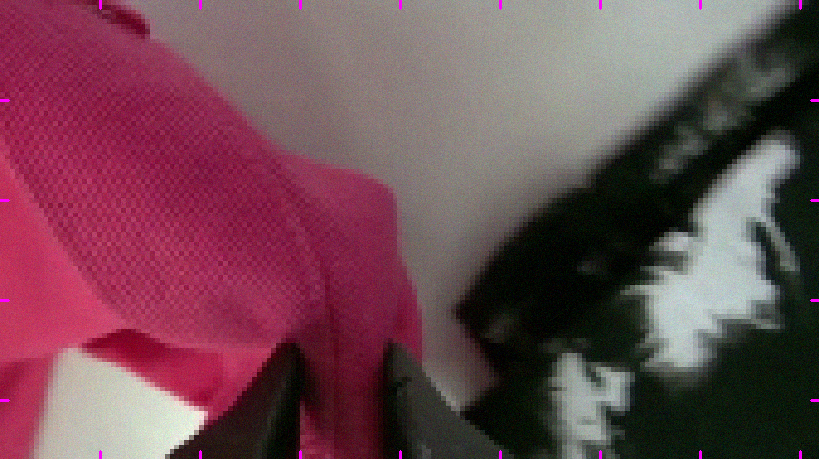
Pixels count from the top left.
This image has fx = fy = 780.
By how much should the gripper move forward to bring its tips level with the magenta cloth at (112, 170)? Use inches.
0.7 inches

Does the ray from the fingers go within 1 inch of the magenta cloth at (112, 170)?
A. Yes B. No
B

